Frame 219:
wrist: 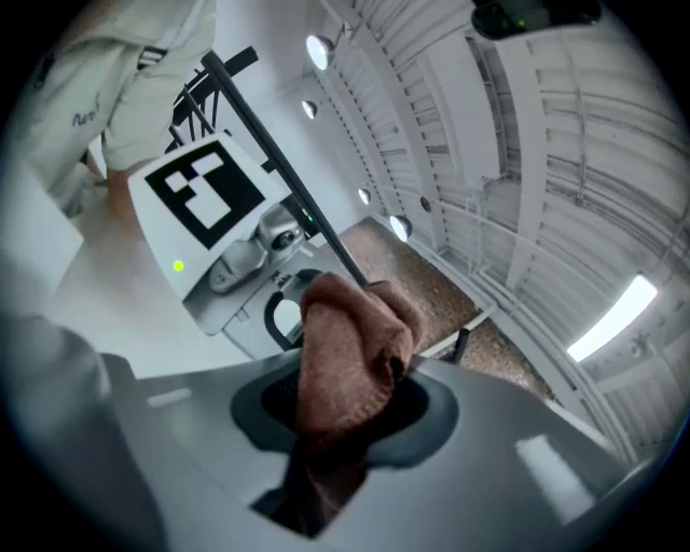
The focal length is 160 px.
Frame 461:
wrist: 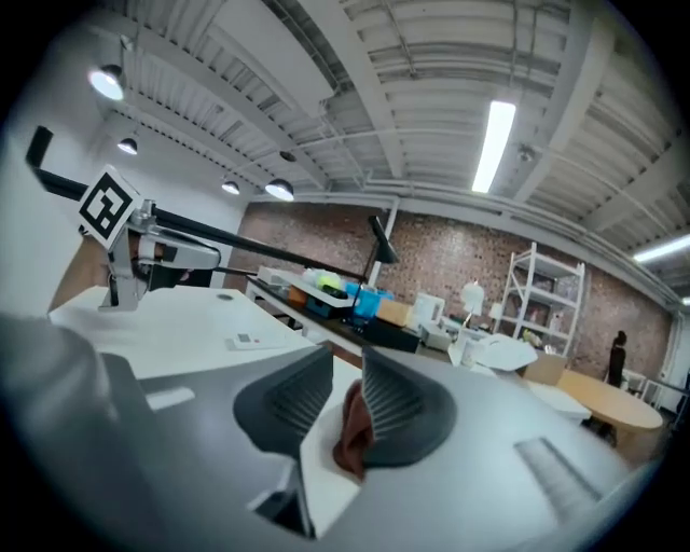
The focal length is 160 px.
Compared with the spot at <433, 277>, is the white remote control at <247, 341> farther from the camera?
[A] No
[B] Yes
A
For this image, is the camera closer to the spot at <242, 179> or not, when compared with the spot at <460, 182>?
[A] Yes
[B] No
B
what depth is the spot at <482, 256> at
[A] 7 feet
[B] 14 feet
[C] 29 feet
A
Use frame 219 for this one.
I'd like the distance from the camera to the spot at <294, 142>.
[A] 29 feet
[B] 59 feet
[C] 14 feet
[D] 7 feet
C
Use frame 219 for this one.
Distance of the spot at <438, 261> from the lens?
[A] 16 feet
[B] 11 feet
B
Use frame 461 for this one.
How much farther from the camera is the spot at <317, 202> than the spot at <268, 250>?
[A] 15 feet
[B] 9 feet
B
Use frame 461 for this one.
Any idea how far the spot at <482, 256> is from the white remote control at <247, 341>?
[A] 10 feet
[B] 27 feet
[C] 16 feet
A
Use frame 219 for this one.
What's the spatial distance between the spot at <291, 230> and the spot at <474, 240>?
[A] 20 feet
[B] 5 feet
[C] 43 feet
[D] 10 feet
D
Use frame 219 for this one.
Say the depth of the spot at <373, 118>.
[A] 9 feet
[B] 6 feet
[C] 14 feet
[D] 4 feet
A
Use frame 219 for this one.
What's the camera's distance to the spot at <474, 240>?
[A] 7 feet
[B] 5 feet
A
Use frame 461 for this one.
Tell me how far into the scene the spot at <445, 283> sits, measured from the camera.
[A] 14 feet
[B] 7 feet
B
